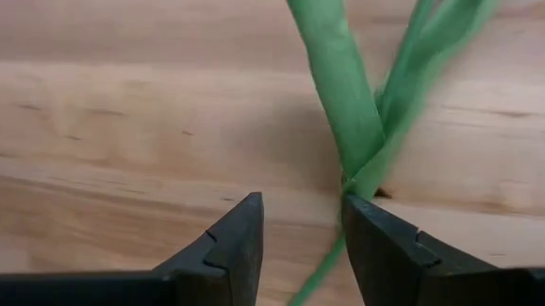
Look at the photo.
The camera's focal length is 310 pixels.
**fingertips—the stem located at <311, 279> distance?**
roughly 1.5in

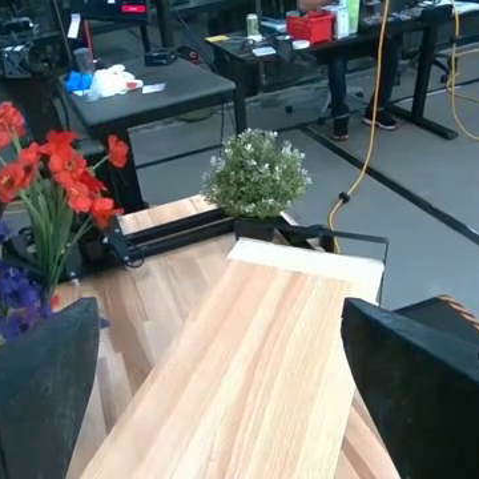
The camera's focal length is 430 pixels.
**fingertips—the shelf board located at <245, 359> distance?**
roughly 14.0in

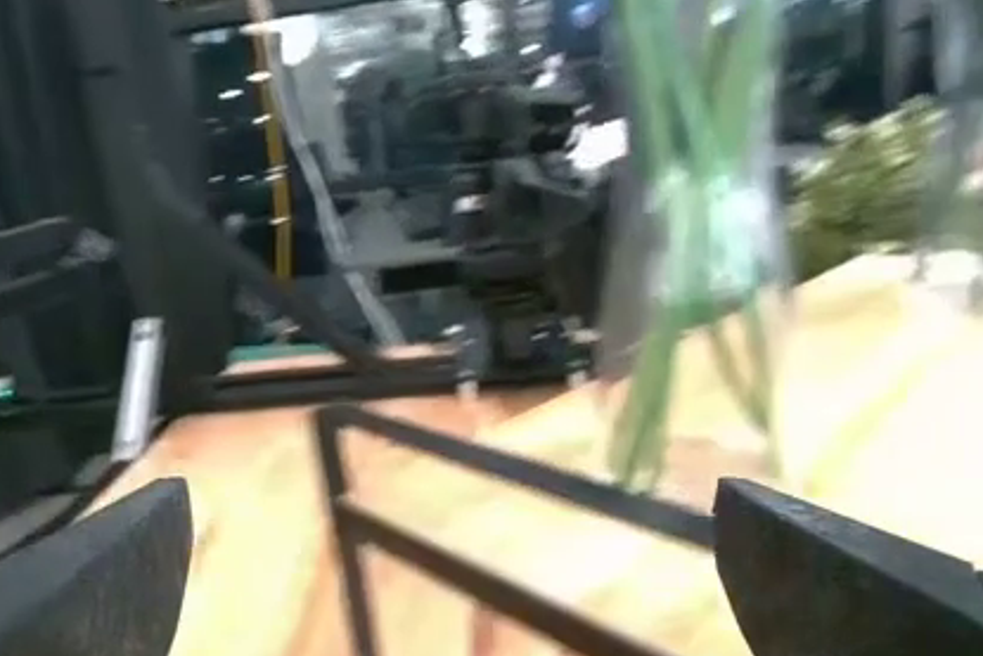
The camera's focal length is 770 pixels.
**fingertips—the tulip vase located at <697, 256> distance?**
roughly 5.1in

